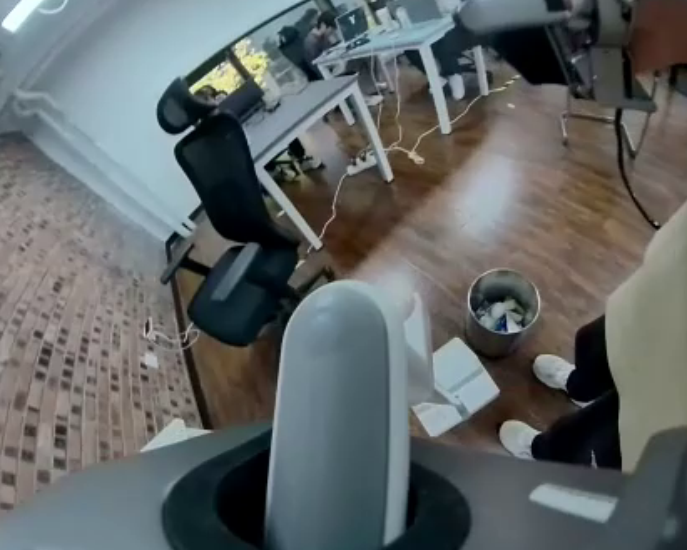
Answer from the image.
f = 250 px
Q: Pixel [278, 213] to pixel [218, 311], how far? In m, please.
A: 1.40
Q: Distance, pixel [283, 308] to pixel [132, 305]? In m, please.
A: 1.19
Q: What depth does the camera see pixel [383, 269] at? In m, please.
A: 1.40
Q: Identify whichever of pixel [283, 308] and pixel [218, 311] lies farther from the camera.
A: pixel [283, 308]
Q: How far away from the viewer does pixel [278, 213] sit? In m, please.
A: 2.16
